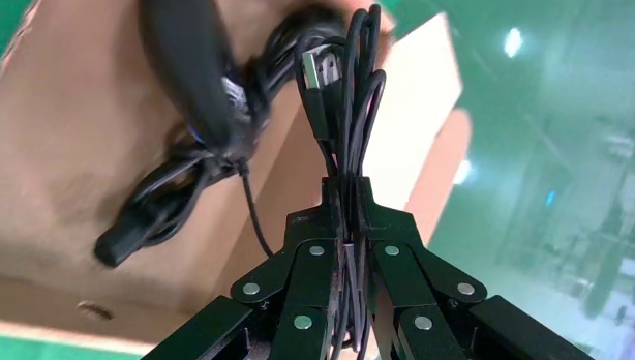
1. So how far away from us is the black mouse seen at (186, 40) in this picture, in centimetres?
23 cm, roughly.
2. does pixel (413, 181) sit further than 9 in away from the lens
yep
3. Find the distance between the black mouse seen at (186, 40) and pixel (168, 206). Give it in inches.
That's roughly 4 in.
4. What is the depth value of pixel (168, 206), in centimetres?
Close to 26 cm.
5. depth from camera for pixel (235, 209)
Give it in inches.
About 12 in from the camera.
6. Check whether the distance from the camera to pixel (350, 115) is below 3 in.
nope
